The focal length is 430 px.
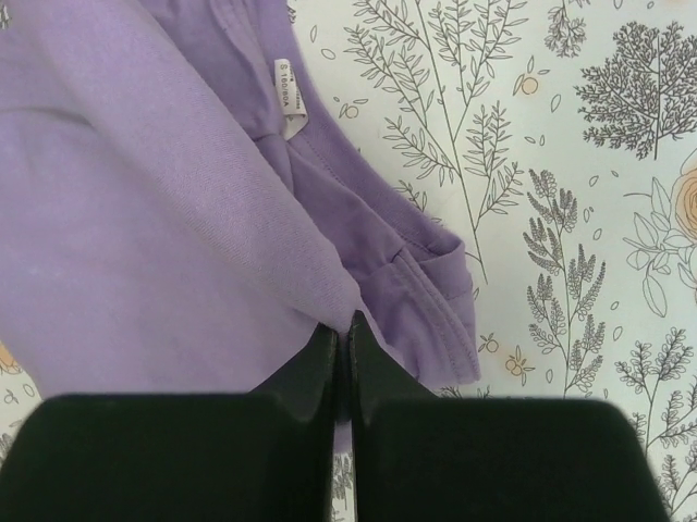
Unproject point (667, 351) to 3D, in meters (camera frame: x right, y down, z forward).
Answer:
(0.148, 0.040, 0.197)

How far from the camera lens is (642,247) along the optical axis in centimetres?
19.5

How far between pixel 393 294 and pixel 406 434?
0.161m

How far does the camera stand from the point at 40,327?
19.9 cm

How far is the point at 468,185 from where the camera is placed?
0.202 metres

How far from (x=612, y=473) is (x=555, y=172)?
0.633 feet

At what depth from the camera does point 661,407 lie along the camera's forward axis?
0.199 m

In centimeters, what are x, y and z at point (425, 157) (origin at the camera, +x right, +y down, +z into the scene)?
(3.6, -5.2, 20.3)

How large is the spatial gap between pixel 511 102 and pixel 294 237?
129 millimetres

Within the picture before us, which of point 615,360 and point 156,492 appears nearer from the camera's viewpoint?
point 156,492

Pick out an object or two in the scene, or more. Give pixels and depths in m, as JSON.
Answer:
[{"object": "small white tag", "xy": [285, 87], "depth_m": 0.200}]

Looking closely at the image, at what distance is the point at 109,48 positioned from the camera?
0.134 metres

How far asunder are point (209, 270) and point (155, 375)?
57 millimetres

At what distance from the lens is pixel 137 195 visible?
19.2cm

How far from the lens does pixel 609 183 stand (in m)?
0.194

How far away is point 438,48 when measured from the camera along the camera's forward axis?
0.652 feet

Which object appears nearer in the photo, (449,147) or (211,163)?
(211,163)

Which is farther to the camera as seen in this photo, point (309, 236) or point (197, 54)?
point (197, 54)
